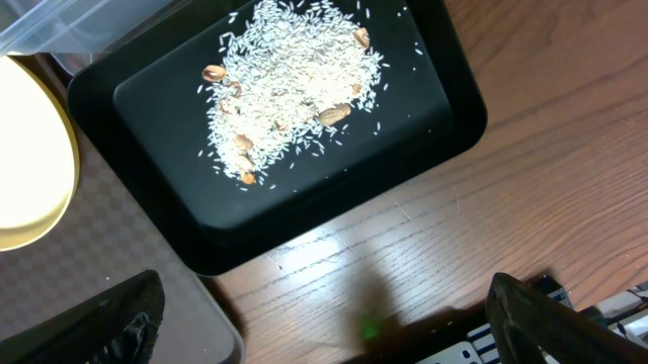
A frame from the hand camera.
Prompt: Which way and how far, on each of its three axes, should the hand travel to reach the black tray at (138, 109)? Give it in mm.
Response: left 156mm, up 11mm, forward 204mm

